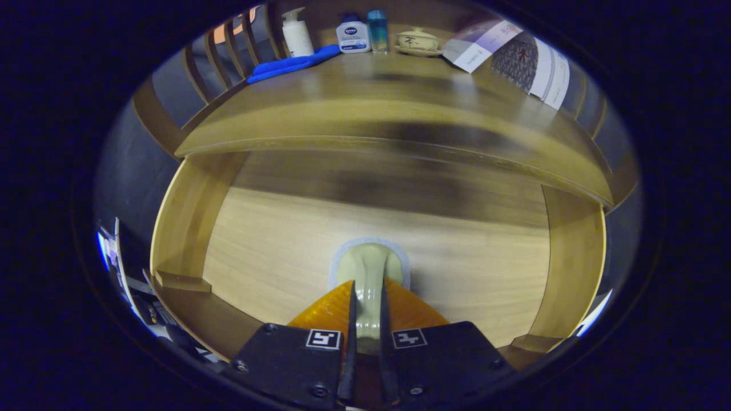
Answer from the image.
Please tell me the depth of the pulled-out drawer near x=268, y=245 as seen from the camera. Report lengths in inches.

7.4 inches

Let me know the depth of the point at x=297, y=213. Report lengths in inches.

8.0 inches

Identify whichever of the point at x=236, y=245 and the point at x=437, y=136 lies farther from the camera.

The point at x=236, y=245

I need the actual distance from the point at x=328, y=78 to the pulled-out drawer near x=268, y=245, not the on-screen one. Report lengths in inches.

9.1 inches

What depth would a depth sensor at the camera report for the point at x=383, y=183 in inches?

8.3 inches

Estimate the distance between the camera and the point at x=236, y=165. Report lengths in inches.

9.1 inches

